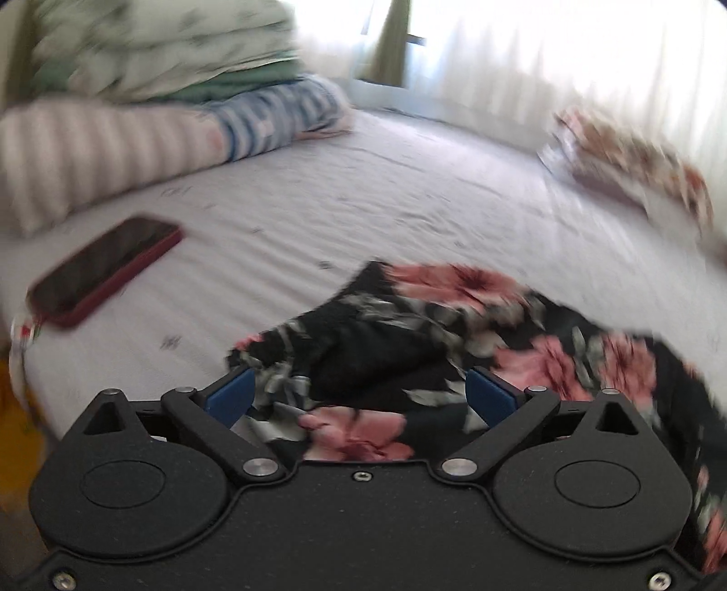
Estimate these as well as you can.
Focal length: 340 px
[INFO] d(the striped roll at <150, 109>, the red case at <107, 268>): 29.0 cm.
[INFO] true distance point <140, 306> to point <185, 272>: 5.5 cm.
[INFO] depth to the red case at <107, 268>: 22.9 cm.
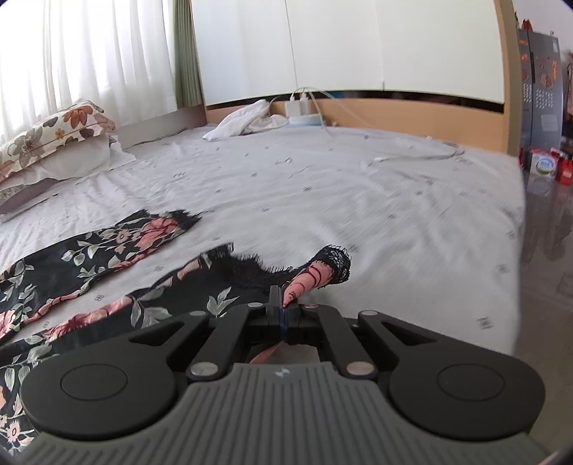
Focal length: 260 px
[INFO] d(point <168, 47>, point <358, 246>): 179.6 cm.
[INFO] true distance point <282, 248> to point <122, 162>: 100.4 cm.
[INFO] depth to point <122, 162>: 95.9 cm.
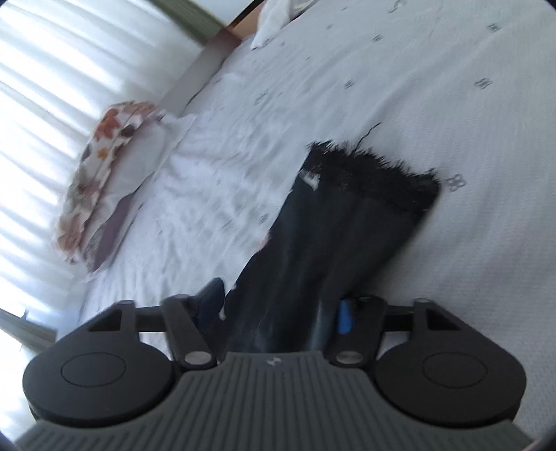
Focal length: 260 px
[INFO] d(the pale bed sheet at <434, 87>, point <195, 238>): 31.7 cm.
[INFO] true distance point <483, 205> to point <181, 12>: 160.5 cm.
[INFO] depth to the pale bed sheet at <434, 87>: 14.6 cm.
